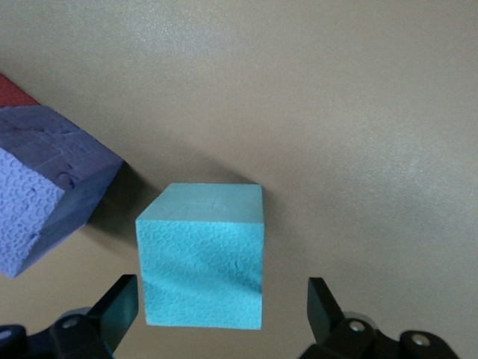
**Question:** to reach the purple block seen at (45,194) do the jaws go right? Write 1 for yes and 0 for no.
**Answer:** 0

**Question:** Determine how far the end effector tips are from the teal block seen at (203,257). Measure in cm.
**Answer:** 4.0 centimeters

